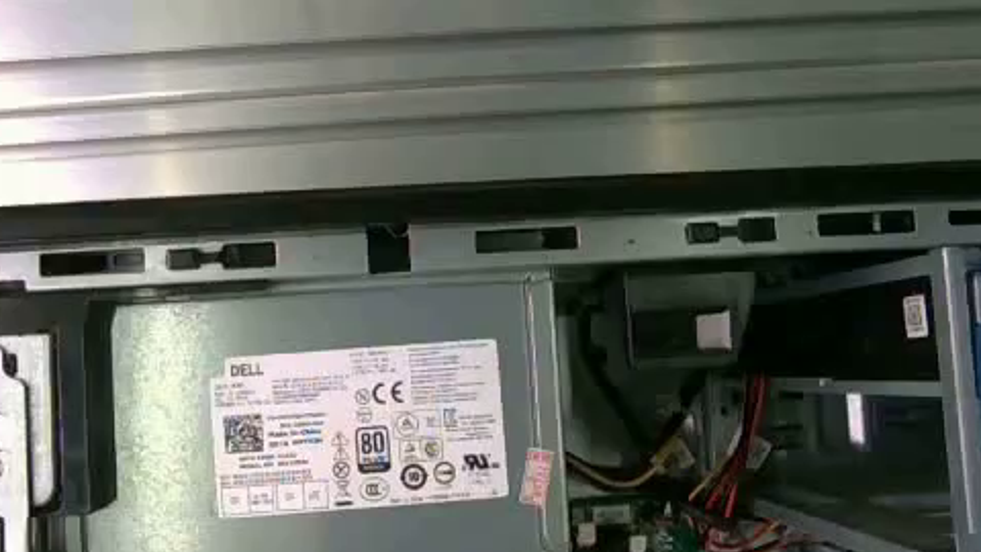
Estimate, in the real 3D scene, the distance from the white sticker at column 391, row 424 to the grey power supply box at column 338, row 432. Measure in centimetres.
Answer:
1.4 cm
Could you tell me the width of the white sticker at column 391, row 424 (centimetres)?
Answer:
4.2 cm
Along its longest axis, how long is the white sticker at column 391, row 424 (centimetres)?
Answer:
7.7 cm
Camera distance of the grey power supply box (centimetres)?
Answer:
21.5 cm
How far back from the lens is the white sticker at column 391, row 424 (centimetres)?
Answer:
21.6 cm
